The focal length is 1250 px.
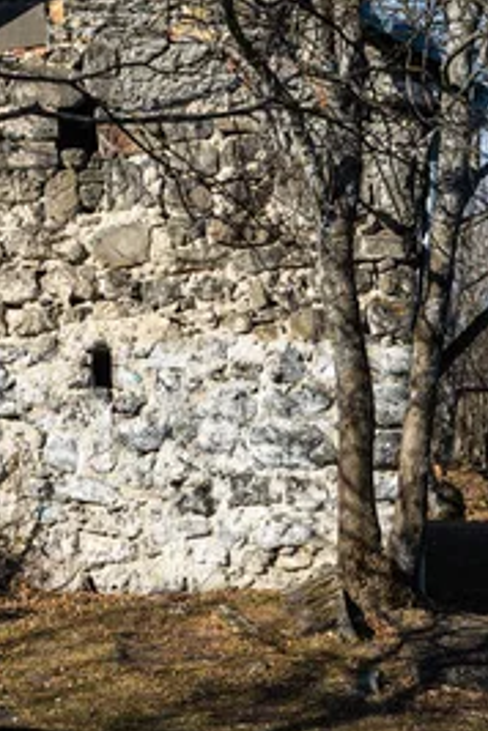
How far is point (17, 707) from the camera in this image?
5240 millimetres

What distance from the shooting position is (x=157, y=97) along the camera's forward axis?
734cm

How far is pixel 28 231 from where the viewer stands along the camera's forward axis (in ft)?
24.4

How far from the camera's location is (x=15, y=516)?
7.42 meters

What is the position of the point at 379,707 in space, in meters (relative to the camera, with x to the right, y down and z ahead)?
(0.58, 1.47, 5.52)

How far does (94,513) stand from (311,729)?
2.60m

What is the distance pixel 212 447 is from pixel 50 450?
0.97 m

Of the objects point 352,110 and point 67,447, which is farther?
point 67,447

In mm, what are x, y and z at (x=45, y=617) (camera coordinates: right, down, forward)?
(-1089, 1373, 6855)

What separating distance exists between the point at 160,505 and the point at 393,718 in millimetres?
2364

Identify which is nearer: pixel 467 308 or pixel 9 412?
pixel 9 412

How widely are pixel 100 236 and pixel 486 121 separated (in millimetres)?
3072

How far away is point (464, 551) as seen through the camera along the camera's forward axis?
9.91m

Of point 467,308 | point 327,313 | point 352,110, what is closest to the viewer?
point 352,110

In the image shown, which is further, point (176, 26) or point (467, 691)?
point (176, 26)

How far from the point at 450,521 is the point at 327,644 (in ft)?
23.0

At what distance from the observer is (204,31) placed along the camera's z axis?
7.26 m

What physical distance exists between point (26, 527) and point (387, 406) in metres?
2.25

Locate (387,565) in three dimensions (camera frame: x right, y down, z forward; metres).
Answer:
(0.76, 1.06, 6.78)

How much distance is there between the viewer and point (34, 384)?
7.42 m

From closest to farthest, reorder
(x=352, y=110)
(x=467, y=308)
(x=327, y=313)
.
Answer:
1. (x=352, y=110)
2. (x=327, y=313)
3. (x=467, y=308)

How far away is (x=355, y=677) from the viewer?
584cm

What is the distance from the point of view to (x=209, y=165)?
286 inches
